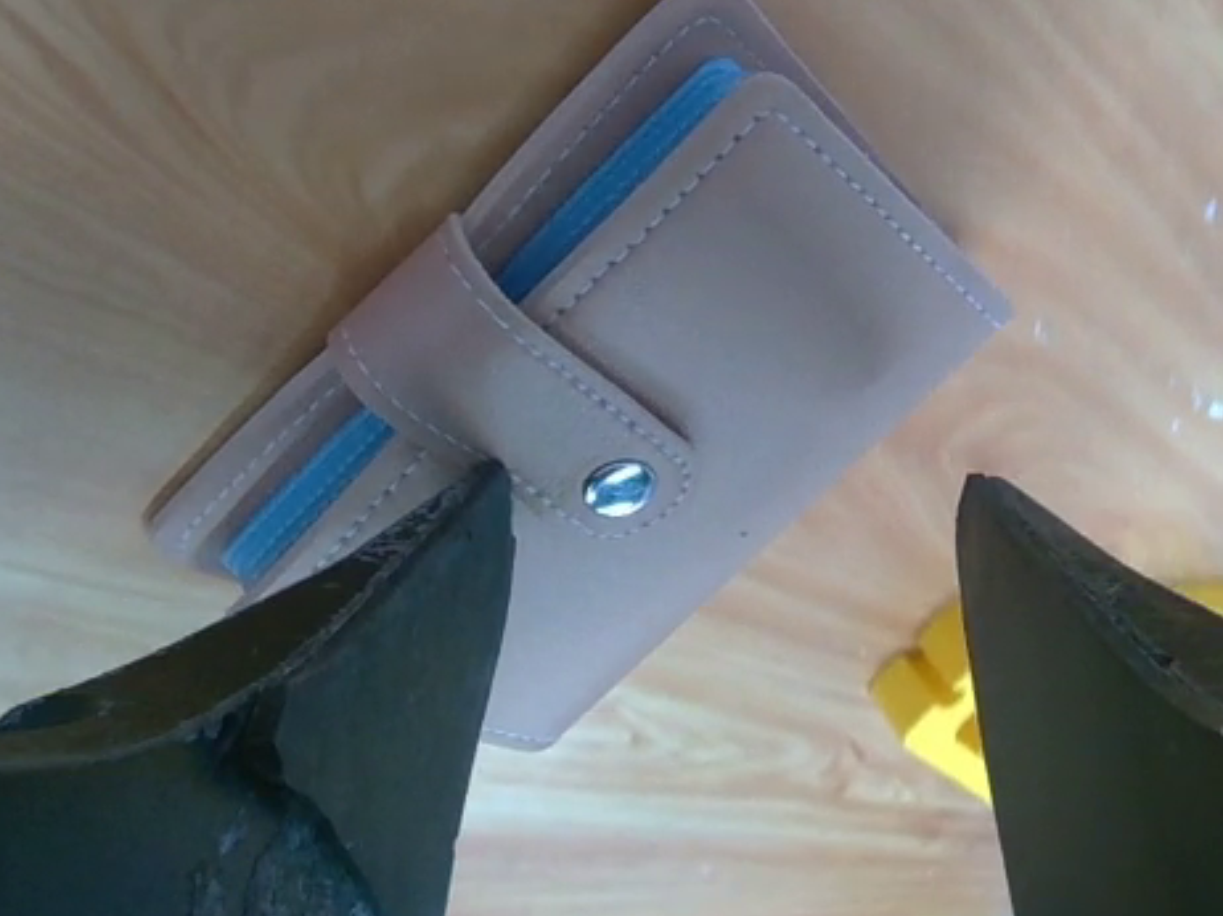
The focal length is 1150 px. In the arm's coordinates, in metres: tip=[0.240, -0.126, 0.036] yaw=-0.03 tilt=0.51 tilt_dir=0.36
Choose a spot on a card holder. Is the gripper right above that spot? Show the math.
Card holder: at (692, 305)
Going straight down, the gripper lands at: (687, 435)
Gap right in the picture ≈ 0.002 m
Gap up in the picture ≈ 0.020 m
Picture right, in the arm's axes = (cos(yaw), sin(yaw)) = (cos(-0.03), sin(-0.03)) = (1.000, -0.030)
Picture up, in the arm's axes = (-sin(yaw), cos(yaw)) = (0.030, 1.000)
Move = gap right · picture right + gap up · picture up = 0.002 · (1.000, -0.030) + 0.020 · (0.030, 1.000) = (0.003, 0.020) m
New position = tip + move = (0.240, -0.126) + (0.003, 0.020) = (0.243, -0.106) m
Distance to move = √(0.003² + 0.020²) = 0.02022 m
Lined up (within 0.02 m)? 0.02022 ≥ 0.02, so no
